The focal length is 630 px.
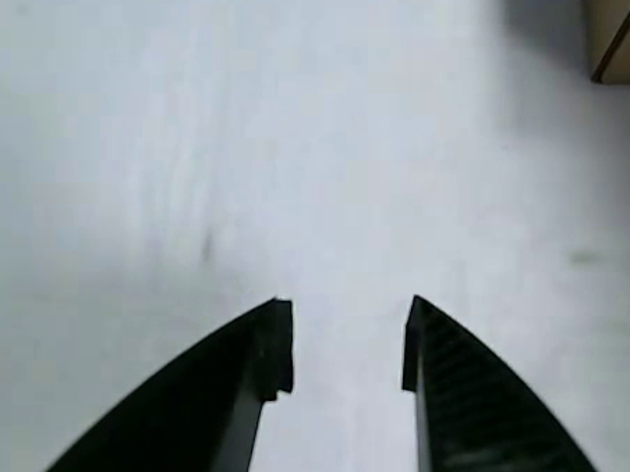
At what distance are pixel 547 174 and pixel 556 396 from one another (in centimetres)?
7.3

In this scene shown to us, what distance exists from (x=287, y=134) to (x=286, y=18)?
0.165 feet

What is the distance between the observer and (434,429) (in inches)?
3.73

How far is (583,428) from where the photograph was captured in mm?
187

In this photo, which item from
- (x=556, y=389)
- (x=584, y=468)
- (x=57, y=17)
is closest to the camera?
(x=584, y=468)

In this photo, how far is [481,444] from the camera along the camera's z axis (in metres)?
0.091

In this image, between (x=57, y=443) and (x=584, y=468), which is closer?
(x=584, y=468)

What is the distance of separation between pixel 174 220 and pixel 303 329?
6.0cm

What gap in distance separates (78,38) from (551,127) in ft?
0.604

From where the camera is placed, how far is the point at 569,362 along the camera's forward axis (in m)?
0.193

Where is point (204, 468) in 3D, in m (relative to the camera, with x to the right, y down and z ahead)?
(-0.015, 0.032, 0.087)

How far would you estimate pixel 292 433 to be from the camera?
0.196m

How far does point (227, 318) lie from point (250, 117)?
7.5cm

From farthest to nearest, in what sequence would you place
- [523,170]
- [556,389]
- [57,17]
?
[57,17] → [523,170] → [556,389]

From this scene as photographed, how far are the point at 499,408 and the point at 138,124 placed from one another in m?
0.180

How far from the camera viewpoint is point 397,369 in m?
0.198

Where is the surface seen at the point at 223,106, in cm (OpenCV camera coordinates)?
(-3.4, -4.8, 23.5)

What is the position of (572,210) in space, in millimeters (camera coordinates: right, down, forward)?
(85, -8, 208)

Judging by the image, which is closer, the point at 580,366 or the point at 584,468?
the point at 584,468

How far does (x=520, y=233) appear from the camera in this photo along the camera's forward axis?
0.208 meters

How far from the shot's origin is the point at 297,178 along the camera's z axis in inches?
8.76

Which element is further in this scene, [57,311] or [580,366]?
[57,311]

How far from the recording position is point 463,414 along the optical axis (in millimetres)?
99
